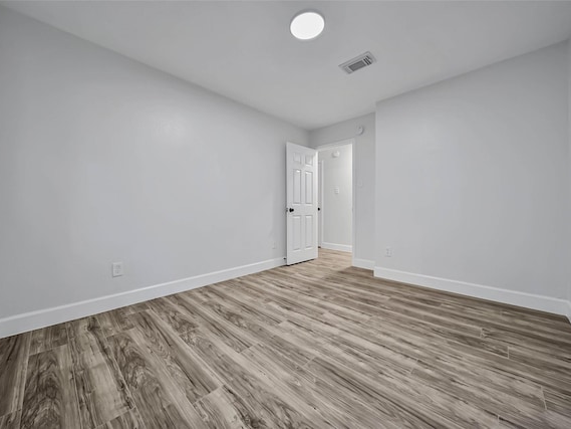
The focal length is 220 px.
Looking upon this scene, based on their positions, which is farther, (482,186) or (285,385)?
(482,186)

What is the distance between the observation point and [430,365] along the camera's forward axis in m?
1.45

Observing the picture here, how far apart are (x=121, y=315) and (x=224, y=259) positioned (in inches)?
51.1

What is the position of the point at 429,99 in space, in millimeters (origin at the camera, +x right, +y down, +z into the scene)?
(1776, -1433, 2906)

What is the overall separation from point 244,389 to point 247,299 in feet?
3.97

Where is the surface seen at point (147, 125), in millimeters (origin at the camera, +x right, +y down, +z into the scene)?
(-1497, -956, 2307)

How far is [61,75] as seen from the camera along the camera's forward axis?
5.99ft

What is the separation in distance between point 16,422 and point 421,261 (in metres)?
3.60

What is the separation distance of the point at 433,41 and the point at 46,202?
3.69 metres

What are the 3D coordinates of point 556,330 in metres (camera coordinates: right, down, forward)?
(2.15, 0.92, 1.92)

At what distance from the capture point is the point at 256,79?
267cm

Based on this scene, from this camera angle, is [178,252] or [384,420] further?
[178,252]

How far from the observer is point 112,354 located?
144cm

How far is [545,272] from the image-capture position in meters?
2.29

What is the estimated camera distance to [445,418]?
1081mm

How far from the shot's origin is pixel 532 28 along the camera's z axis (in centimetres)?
203

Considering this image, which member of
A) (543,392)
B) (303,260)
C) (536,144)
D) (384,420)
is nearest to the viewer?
(384,420)

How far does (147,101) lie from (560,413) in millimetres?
3719

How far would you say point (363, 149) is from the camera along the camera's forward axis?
149 inches

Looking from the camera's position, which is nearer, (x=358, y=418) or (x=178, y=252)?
(x=358, y=418)

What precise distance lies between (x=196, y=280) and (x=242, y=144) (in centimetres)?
200

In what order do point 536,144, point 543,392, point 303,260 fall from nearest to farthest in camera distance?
point 543,392, point 536,144, point 303,260

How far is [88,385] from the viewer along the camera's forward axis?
1175mm
